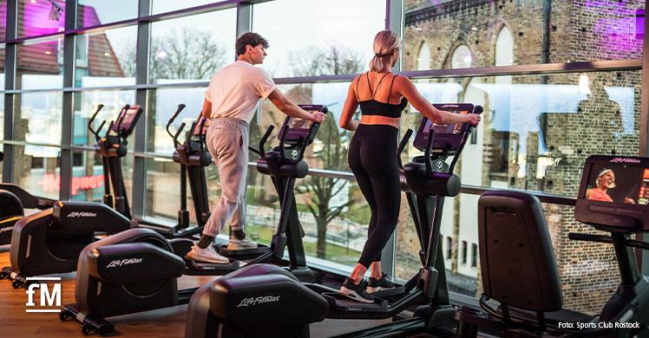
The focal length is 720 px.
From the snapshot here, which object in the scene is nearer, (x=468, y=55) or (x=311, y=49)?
(x=468, y=55)

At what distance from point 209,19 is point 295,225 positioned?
3694 millimetres

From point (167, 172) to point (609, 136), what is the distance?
5717 millimetres

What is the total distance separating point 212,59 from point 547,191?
15.3 feet

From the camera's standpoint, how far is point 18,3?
37.7ft

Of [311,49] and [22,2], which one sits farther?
[22,2]

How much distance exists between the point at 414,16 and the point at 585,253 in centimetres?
241

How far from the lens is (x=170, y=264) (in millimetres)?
4359

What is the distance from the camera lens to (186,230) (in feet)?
21.8

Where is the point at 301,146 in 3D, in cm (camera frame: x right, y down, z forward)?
(-16, -16, 500)

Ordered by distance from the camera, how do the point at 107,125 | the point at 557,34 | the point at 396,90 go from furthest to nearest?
the point at 107,125 > the point at 557,34 > the point at 396,90

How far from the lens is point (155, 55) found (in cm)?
866

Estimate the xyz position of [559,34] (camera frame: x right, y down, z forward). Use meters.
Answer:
(1.70, -0.98, 5.21)

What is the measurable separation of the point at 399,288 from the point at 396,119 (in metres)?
0.98

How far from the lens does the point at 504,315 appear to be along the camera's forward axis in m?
3.31

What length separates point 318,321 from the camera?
3.46 meters

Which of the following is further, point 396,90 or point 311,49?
point 311,49

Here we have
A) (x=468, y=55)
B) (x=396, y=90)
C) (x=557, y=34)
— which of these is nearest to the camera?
(x=396, y=90)

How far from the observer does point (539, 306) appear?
3.14 meters

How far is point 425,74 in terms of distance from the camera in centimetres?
525

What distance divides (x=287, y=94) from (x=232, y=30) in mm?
1032

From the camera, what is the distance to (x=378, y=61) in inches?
157

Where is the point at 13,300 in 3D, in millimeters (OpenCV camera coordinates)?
(-2119, 895, 4914)
